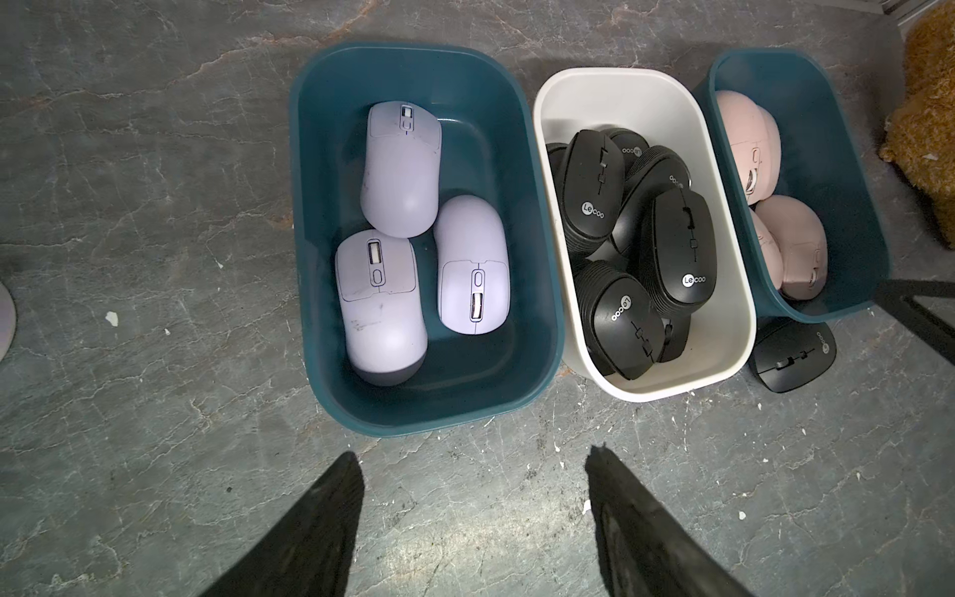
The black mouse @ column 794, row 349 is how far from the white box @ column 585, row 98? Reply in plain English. It's about 30.2 cm.
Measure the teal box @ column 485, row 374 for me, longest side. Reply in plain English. About 24.5 cm.
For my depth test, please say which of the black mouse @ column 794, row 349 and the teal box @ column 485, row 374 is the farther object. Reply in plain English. The black mouse is further.
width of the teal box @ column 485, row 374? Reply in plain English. Roughly 16.6 cm.
